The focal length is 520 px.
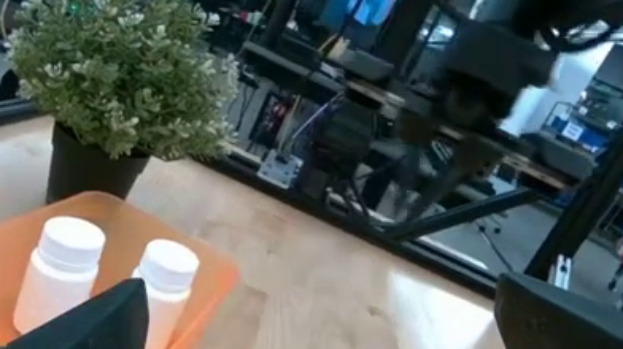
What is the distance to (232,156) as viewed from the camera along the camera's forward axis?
791 mm

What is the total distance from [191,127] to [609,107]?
4511 mm

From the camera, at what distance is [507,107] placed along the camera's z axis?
0.36 metres

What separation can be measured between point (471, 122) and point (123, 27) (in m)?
0.26

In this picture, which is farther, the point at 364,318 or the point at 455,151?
the point at 364,318

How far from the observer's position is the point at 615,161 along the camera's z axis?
2.360 ft

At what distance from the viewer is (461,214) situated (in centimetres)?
76.9

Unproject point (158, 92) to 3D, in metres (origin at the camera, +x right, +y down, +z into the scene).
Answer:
(-0.120, -0.064, 0.398)

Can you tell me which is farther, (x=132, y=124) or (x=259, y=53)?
(x=259, y=53)

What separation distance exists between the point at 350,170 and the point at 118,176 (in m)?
0.40

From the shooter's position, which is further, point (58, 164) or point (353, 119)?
point (353, 119)

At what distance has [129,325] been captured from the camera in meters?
0.09

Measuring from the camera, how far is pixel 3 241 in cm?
28.5

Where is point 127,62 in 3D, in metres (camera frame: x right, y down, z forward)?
(-0.138, -0.084, 0.382)

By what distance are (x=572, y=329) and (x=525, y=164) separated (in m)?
0.31

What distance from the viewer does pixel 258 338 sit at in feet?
1.37

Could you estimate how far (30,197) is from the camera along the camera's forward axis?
452mm

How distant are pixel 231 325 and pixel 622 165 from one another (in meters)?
0.58

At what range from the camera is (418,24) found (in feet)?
2.16

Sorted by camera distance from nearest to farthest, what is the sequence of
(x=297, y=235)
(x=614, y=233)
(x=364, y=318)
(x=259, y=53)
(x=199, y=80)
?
(x=199, y=80)
(x=364, y=318)
(x=297, y=235)
(x=259, y=53)
(x=614, y=233)

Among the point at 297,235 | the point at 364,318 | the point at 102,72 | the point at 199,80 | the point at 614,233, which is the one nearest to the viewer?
the point at 102,72

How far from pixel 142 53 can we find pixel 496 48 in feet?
0.81

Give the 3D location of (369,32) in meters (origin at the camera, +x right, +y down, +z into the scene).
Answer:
(0.153, -0.383, 1.432)
